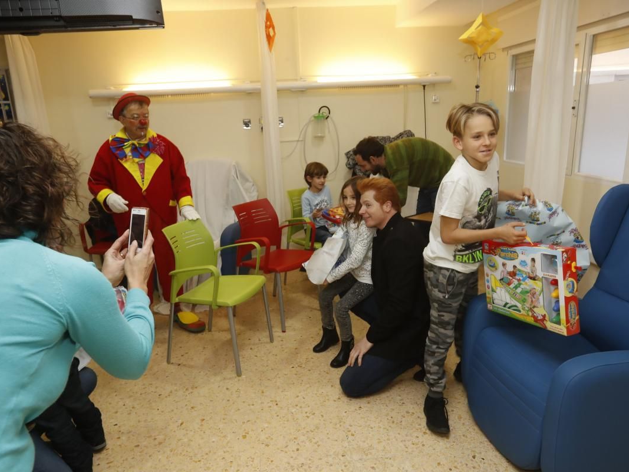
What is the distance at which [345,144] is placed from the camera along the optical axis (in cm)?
448

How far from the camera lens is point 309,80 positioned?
14.1ft

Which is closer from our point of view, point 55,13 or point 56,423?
point 56,423

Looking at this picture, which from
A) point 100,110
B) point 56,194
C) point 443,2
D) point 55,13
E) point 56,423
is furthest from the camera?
point 100,110

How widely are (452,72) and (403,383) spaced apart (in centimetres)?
334

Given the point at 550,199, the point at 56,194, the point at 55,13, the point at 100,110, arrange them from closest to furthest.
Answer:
the point at 56,194 < the point at 55,13 < the point at 550,199 < the point at 100,110

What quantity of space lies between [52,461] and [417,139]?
2754 mm

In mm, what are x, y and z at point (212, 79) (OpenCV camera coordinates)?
(-986, -1507, 4198)

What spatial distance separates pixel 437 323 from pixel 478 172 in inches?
26.5

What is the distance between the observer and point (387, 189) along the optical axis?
6.95ft

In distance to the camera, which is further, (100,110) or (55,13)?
(100,110)

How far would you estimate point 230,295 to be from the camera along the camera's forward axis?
2478mm

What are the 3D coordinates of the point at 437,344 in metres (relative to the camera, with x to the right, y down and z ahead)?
(0.55, 0.48, 1.94)

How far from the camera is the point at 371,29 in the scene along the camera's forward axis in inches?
167

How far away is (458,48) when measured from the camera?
437 cm

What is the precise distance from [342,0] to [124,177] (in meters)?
2.57

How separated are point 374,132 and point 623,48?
7.12ft

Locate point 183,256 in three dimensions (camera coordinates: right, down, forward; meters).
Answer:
(-0.78, 0.12, 2.60)

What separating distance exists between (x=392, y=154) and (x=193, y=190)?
2012 mm

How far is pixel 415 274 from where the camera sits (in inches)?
79.9

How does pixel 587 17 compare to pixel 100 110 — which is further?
pixel 100 110

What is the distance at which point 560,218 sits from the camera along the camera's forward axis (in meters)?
1.80

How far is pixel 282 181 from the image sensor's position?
407cm
